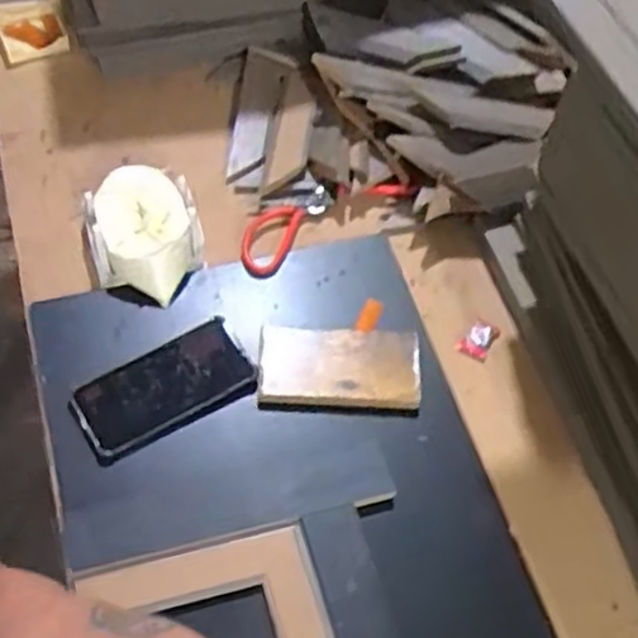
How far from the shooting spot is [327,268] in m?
0.806

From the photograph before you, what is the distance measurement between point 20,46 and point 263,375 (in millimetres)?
502

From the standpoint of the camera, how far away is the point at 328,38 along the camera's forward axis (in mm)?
891

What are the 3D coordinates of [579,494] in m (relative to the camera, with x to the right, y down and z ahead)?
(0.234, 0.159, 0.709)

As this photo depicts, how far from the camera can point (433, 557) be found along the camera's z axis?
0.667m

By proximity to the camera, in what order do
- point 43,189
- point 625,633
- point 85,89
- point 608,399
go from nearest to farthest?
point 625,633, point 608,399, point 43,189, point 85,89

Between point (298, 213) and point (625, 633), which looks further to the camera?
point (298, 213)

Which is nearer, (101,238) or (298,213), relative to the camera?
(101,238)

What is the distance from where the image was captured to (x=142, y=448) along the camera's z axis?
0.687 meters

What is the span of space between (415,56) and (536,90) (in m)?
0.136

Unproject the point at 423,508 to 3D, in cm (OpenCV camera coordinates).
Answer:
(9.2, 16.8, 68.5)

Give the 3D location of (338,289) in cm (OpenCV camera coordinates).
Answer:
(1.9, -2.9, 79.9)

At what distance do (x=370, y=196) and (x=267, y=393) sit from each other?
0.257 meters

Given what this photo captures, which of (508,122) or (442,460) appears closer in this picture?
(442,460)

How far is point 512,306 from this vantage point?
805 mm

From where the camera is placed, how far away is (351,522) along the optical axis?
0.666 meters

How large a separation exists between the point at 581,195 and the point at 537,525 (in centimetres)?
28.5

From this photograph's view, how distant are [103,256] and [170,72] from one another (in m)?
0.279

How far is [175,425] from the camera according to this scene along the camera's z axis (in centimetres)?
70.1

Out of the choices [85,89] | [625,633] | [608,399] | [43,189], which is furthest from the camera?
[85,89]

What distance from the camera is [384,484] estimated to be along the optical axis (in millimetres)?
688

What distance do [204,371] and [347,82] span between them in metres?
0.351

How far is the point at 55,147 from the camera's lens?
86.2 centimetres
